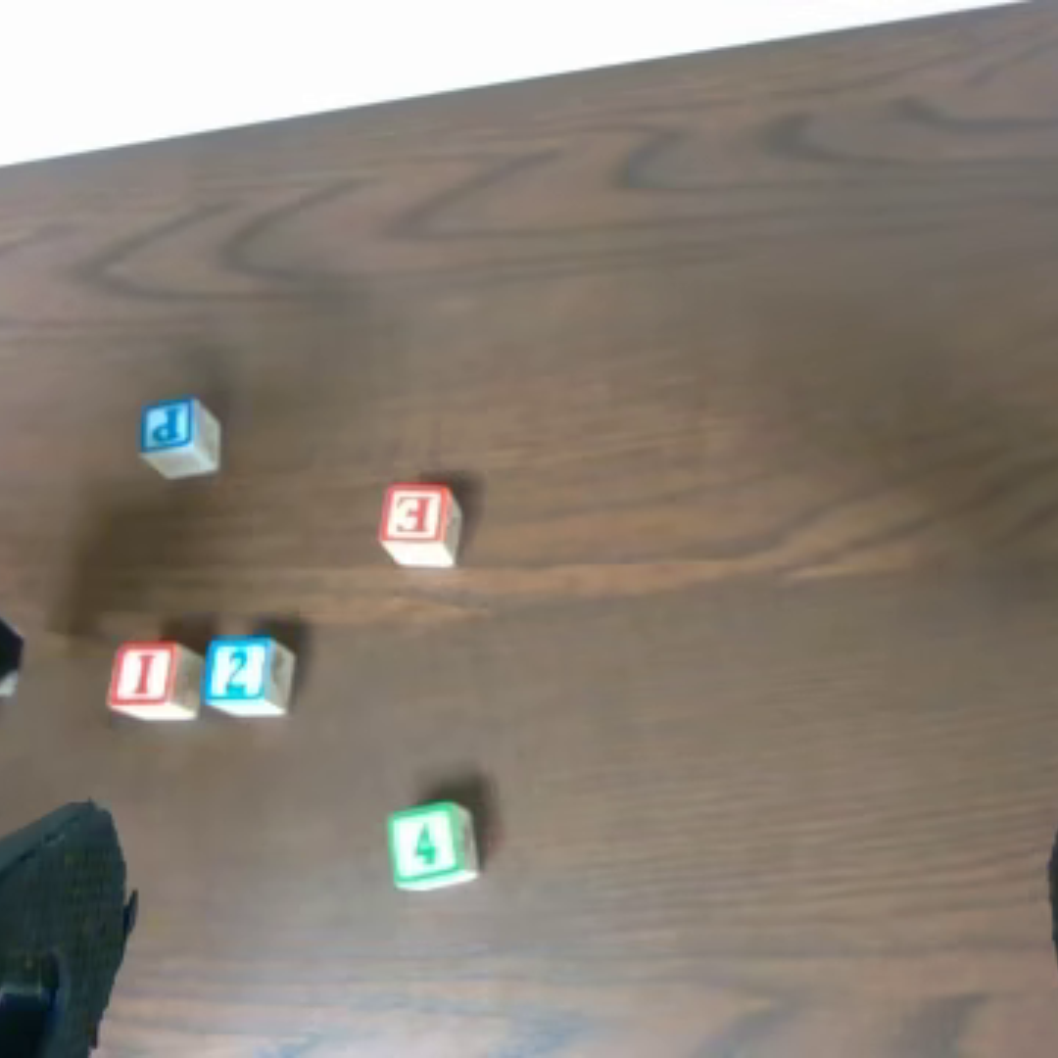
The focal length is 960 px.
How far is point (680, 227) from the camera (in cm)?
54.1
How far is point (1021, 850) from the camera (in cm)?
39.3
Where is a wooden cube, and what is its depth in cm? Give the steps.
Pixel: (154, 665)
Opposite edges: (155, 642), (155, 718)
Size in pixels = 718 - 642 = 76 px
Real size ≈ 3.5 cm
Distance from the camera = focal length * real size / size in pixels = 960 * 3.5 / 76 = 44.2 cm
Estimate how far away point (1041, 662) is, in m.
0.42
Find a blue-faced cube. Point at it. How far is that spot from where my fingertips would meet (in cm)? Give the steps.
Where the fingertips would meet: at (571, 874), depth ≈ 9.5 cm
Blue-faced cube: at (251, 662), depth ≈ 43.8 cm
Forward = object depth - fingertip depth = 43.8 - 9.5 = 34.3 cm
Right of the fingertips ≈ -14.8 cm
Down from the fingertips ≈ 2.9 cm
Total distance = sqrt(forward^2 + right^2 + down^2) = sqrt(34.3^2 + (-14.8)^2 + 2.9^2) = 37.5 cm
